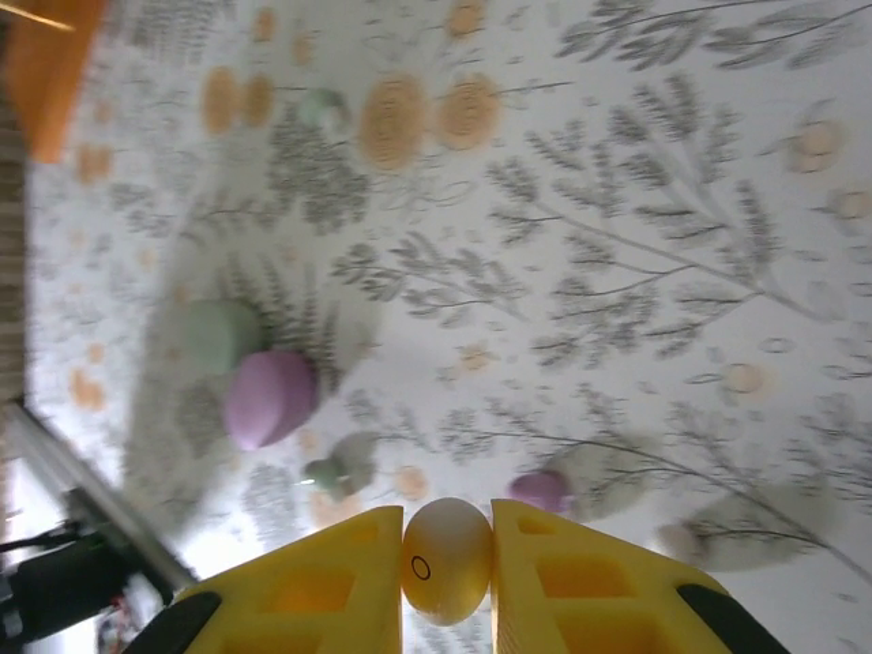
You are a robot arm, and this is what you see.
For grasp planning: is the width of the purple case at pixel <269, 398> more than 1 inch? yes
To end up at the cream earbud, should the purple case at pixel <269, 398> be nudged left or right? right
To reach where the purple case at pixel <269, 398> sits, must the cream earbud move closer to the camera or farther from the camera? farther
